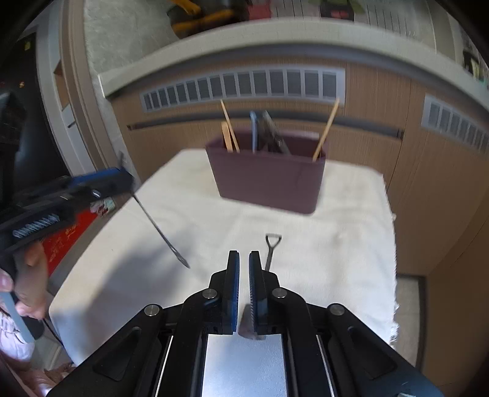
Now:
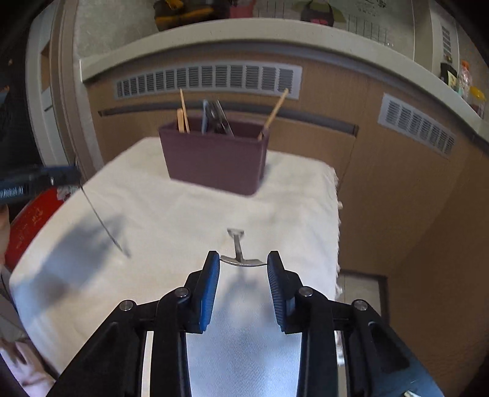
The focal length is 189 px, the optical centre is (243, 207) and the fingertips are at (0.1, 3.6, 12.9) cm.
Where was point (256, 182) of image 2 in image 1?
[316, 201]
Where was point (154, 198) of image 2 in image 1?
[208, 222]
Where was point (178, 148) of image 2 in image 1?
[230, 169]
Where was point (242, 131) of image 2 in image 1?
[296, 147]
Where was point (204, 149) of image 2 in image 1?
[259, 170]
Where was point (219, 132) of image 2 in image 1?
[273, 151]
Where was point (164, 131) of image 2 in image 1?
[211, 151]
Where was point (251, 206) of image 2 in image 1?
[312, 227]
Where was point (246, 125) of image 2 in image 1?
[299, 139]
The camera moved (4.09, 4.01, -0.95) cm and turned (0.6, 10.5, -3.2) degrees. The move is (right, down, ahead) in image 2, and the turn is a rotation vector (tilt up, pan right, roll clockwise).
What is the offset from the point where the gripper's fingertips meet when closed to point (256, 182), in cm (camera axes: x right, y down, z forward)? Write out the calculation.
Same point in image 1: (316, 201)
Lens distortion: small
Corrected for the turn = (316, 201) rotated by (-0.6, -10.5, 3.2) degrees = (279, 206)
Disparity in y = 206 - 182 = 24 px
Pixels from centre = 206 - 207 = -1 px
Depth = (focal length · move down - pixels from centre · move ahead) / disparity = (189 · 4.01 - (-1) · (-0.95)) / 24 = (757.89 - 0.95) / 24 = 756.94 / 24 = 31.5 cm
Right of the camera = (x - centre x) · depth / focal length = (256 - 243) · 31.5 / 189 = 2.2 cm
Down from the camera = (y - centre y) · depth / focal length = (182 - 207) · 31.5 / 189 = -4.2 cm
Offset = (right, down, depth) - fingertips = (2.2, -4.2, 31.5) - (0.1, 3.6, 12.9) = (2.1, -7.8, 18.6) cm
Would the fingertips close on that exact spot? no
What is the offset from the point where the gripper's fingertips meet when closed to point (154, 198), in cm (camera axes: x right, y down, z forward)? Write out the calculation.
Same point in image 1: (208, 222)
Lens distortion: small
Corrected for the turn = (208, 222) rotated by (-0.6, -10.5, 3.2) degrees = (170, 222)
Disparity in y = 222 - 198 = 24 px
Pixels from centre = 222 - 207 = 15 px
Depth = (focal length · move down - pixels from centre · move ahead) / disparity = (189 · 4.01 - 15 · (-0.95)) / 24 = (757.89 - (-14.25)) / 24 = 772.14 / 24 = 32.2 cm
Right of the camera ≈ -16.4 cm
Down from the camera ≈ -1.7 cm
Offset = (right, down, depth) - fingertips = (-16.4, -1.7, 32.2) - (0.1, 3.6, 12.9) = (-16.5, -5.3, 19.3) cm
Would the fingertips close on that exact spot? no
